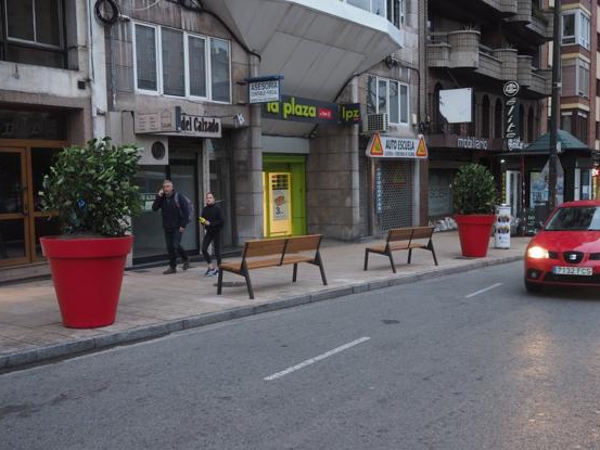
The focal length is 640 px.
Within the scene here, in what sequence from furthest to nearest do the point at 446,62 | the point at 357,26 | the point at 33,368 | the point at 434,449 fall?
the point at 446,62
the point at 357,26
the point at 33,368
the point at 434,449

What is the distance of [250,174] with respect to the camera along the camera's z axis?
1628cm

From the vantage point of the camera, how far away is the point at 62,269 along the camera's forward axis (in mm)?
7687

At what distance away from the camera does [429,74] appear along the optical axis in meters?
24.5

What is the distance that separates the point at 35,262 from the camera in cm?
1226

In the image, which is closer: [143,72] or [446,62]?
[143,72]

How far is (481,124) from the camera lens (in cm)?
2872

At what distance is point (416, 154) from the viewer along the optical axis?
22.6 meters

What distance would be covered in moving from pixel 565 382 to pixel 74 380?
4.50 m

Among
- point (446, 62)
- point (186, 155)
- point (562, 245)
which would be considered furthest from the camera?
point (446, 62)

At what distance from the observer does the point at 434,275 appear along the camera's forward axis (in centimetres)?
1324

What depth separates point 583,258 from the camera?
31.0ft

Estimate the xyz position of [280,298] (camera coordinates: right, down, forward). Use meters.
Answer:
(-0.31, 1.16, 10.04)

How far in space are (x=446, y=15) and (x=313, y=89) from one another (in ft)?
35.3

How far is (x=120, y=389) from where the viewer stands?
5678mm

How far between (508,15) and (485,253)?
17206mm

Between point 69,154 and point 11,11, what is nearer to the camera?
point 69,154

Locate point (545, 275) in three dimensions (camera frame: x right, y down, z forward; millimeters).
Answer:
(3747, 779, 9800)

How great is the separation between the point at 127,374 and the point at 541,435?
3.79 meters

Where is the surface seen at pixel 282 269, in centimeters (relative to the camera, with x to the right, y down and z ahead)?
(-38, 97, 1393)

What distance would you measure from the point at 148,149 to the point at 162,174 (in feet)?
3.61

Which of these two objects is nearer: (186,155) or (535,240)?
(535,240)

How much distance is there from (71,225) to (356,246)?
39.9ft
